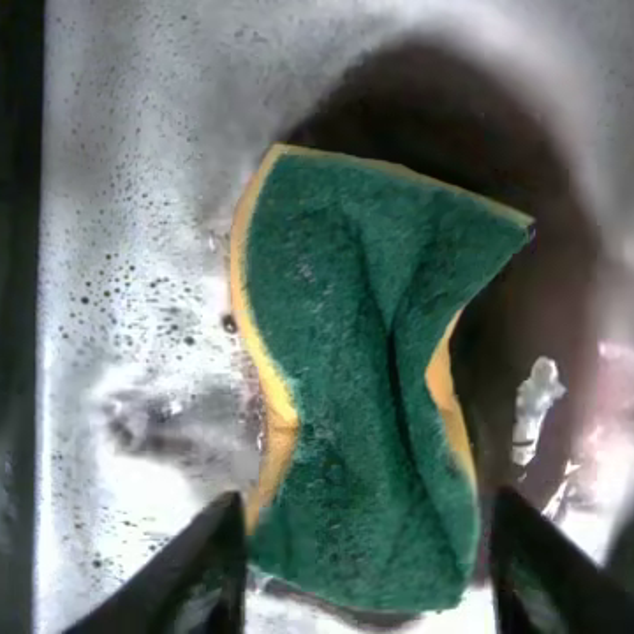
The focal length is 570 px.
Euclidean distance, fingertips → the sponge near (x=368, y=247) in cm? Return JSON. -> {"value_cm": 5.2}
